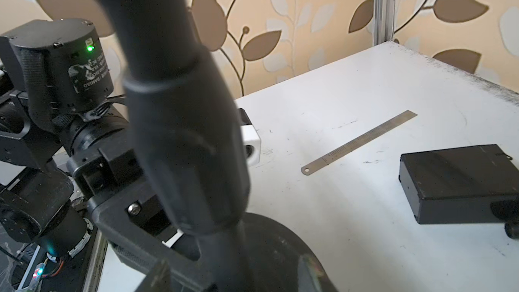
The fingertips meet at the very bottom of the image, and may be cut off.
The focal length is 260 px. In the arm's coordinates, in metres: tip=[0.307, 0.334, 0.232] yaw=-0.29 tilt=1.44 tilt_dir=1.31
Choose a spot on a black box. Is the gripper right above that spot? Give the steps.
Black box: pixel (462, 184)
Spot straight below the gripper: (231, 273)
Offset right in the picture ≈ 0.214 m
Offset up in the picture ≈ 0.147 m
Picture right, in the arm's axes = (cos(yaw), sin(yaw)) = (cos(-0.29), sin(-0.29)) = (0.958, -0.286)
Picture up, in the arm's axes = (-sin(yaw), cos(yaw)) = (0.286, 0.958)
Move = offset right × picture right + offset up × picture up = 0.214 × (0.958, -0.286) + 0.147 × (0.286, 0.958) = (0.247, 0.080) m
New position = tip + move = (0.307, 0.334) + (0.247, 0.080) = (0.554, 0.414) m
Length of the move = √(0.247² + 0.080²) = 0.260 m
Lined up (within 0.02 m)? 0.260 ≥ 0.02, so no
